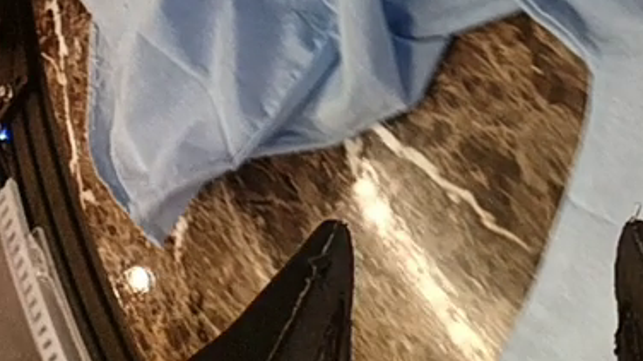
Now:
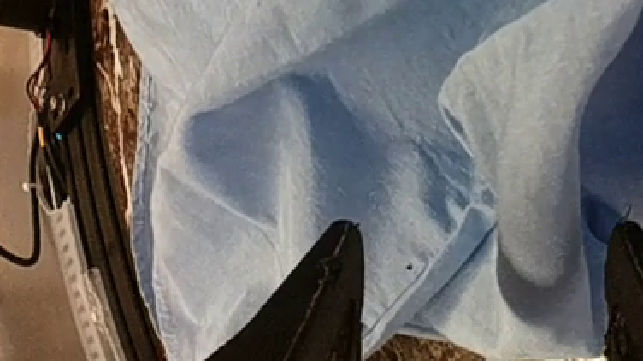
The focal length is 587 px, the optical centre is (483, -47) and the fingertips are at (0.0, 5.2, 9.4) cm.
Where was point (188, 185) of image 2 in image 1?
[153, 45]
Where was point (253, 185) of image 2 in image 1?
[197, 46]
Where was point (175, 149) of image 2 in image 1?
[153, 9]
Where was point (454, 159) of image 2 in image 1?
[317, 17]
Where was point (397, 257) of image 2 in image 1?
[284, 72]
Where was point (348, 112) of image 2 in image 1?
out of view
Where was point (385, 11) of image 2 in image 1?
out of view
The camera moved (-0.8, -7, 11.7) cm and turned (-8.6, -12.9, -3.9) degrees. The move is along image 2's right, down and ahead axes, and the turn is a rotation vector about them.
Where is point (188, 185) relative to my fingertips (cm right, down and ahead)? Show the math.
In image 1: (153, 45)
Lens distortion: too large to triangulate
Estimated depth: about 14.2 cm
Right of the camera: about -8.3 cm
Down from the camera: about 6.5 cm
Offset = (right, down, depth) - fingertips = (-8.3, 6.5, 14.2) - (0.0, 5.2, 9.4) = (-8.3, 1.3, 4.8) cm
If I closed now, would that point be between the fingertips? no
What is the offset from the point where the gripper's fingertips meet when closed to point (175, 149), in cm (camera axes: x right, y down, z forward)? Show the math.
In image 1: (153, 9)
Lens distortion: too large to triangulate
Estimated depth: about 13.3 cm
Right of the camera: about -8.1 cm
Down from the camera: about 5.1 cm
Offset = (right, down, depth) - fingertips = (-8.1, 5.1, 13.3) - (0.0, 5.2, 9.4) = (-8.1, -0.1, 3.9) cm
If I closed now, would that point be between the fingertips? no
